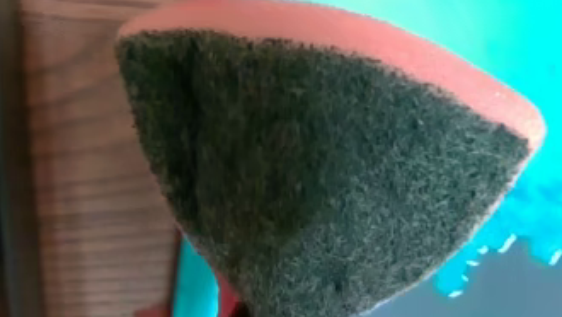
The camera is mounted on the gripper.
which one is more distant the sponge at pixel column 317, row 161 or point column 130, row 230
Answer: point column 130, row 230
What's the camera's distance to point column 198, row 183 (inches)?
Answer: 3.0 inches
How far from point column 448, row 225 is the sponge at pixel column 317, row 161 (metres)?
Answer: 0.021 metres
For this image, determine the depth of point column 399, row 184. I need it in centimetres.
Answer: 7.2 centimetres
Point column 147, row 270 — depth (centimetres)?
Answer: 22.3 centimetres
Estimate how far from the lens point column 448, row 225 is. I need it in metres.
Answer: 0.075 metres
